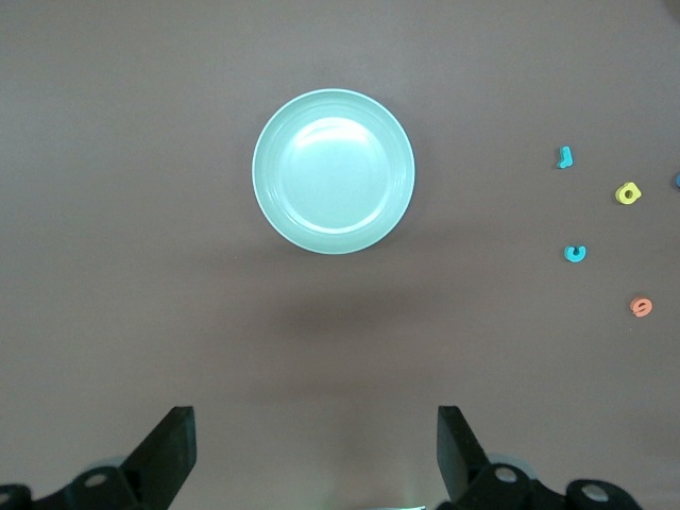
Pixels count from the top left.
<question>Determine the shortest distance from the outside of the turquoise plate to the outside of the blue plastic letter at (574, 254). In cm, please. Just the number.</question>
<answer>22.4</answer>
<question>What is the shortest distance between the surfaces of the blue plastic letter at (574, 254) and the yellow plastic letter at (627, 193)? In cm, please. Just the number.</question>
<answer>7.0</answer>
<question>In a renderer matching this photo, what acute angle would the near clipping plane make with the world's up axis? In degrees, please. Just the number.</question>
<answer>77</answer>
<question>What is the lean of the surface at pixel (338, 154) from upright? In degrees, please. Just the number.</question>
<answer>90</answer>
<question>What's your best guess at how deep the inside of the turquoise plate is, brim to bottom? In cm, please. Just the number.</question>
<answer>1.8</answer>
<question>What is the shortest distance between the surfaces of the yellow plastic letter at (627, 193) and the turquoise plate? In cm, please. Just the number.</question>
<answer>26.7</answer>
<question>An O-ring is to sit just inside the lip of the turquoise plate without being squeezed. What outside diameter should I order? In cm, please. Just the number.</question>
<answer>18.5</answer>
